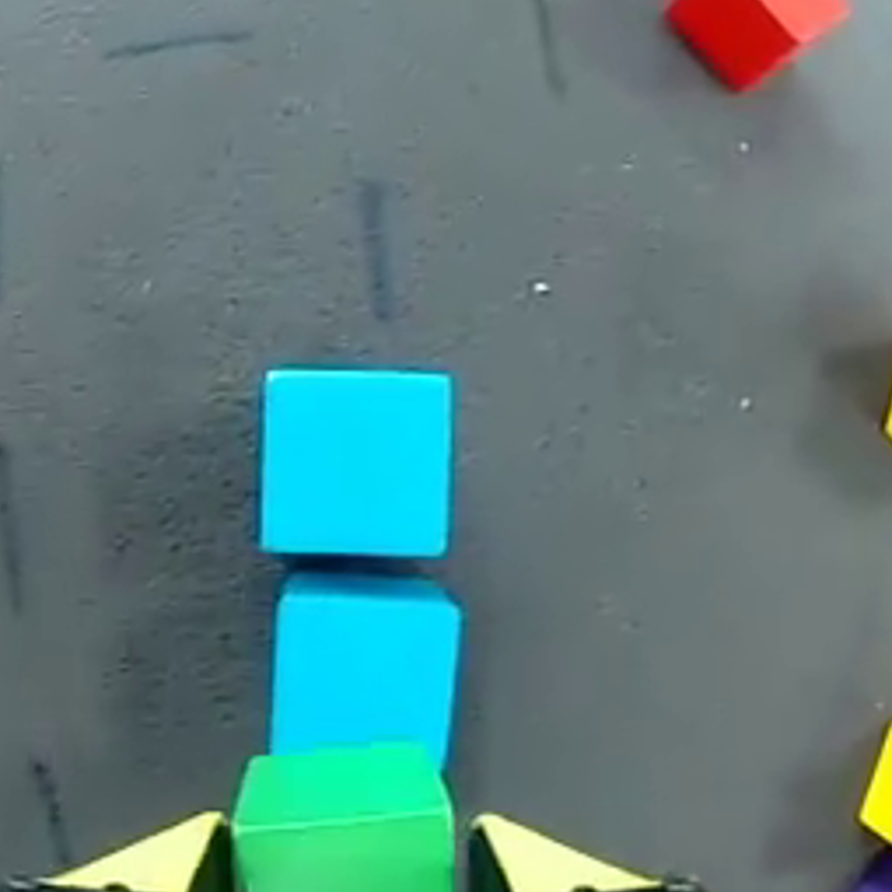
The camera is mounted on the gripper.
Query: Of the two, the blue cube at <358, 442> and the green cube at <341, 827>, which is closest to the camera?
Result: The green cube
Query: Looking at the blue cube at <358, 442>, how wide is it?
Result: 30 mm
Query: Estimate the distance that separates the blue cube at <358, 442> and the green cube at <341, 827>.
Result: 60 mm
